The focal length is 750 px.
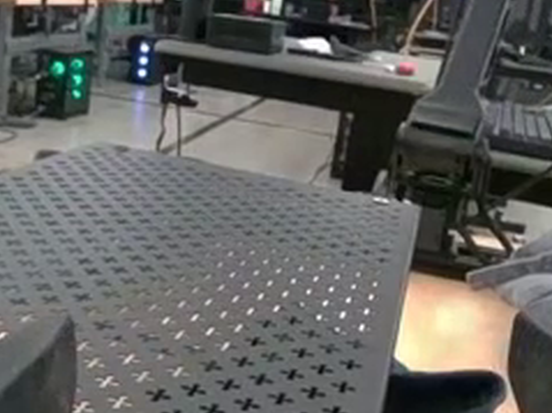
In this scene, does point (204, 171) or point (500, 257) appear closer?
point (204, 171)

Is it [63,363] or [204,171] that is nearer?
[63,363]

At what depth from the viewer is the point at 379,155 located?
1.148m

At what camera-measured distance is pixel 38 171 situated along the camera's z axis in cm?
39.0

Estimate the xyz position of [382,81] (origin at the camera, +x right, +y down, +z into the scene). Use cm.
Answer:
(15.4, -18.4, 112.2)

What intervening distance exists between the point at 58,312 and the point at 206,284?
60 millimetres

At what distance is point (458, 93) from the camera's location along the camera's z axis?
75.6 centimetres

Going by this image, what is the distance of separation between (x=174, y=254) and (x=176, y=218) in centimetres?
4.9

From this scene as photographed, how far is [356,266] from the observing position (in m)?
0.323

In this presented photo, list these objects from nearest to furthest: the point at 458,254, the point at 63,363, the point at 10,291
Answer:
the point at 63,363 → the point at 10,291 → the point at 458,254

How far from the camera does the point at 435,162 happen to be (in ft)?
2.479

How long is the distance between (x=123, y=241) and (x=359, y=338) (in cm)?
11.1

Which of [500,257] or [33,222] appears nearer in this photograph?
[33,222]

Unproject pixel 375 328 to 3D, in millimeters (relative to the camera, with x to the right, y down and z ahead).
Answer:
(34, 43, 266)

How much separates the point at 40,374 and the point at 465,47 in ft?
2.432

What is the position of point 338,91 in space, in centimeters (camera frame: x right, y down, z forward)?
(9.3, -17.7, 115.9)

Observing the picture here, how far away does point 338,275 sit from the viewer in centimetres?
31.0

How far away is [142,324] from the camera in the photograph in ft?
0.788

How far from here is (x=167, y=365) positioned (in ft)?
0.718

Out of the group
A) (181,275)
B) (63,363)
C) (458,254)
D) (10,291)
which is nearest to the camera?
(63,363)

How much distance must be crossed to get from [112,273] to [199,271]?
35mm

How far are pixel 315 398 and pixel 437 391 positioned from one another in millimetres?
197

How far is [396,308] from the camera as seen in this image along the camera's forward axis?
0.286 metres
